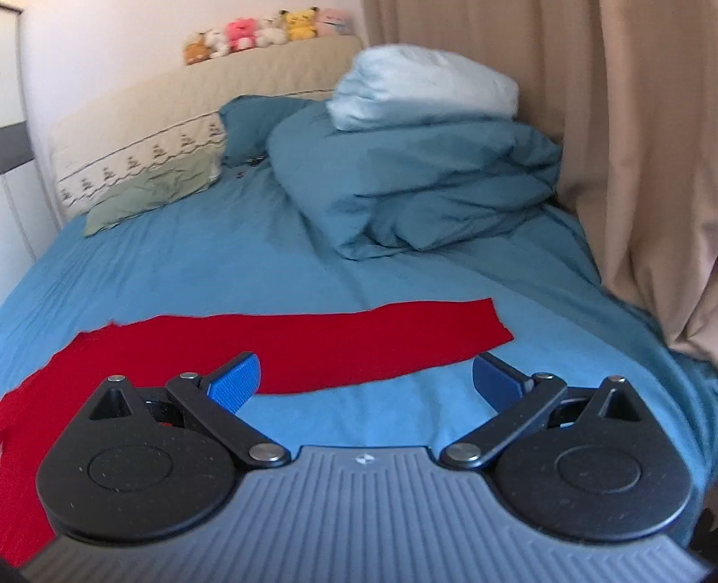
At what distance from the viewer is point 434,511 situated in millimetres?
48

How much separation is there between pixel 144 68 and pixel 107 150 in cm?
46.2

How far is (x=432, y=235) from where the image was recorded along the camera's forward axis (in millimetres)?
530

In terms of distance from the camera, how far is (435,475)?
56 mm

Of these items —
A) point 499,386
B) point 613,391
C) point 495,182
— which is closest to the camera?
point 613,391

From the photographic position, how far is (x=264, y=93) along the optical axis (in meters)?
1.441

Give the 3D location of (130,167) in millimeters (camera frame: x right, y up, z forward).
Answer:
(-1135, 633, 1234)

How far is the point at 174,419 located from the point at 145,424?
23 millimetres

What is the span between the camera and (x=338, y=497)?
0.169 feet

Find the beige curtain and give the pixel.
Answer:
[628, 157]

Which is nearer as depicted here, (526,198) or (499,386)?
(499,386)

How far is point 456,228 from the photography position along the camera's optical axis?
52.9 centimetres

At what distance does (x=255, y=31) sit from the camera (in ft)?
4.215

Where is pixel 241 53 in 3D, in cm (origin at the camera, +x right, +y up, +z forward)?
(-64.9, 127.9, 131.3)

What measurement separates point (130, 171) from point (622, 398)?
1802mm

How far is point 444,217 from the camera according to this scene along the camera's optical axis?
52.6 centimetres

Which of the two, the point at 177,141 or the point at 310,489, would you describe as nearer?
the point at 310,489

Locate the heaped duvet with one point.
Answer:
[418, 180]

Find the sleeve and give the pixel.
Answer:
(359, 341)

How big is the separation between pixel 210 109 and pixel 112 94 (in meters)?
0.567
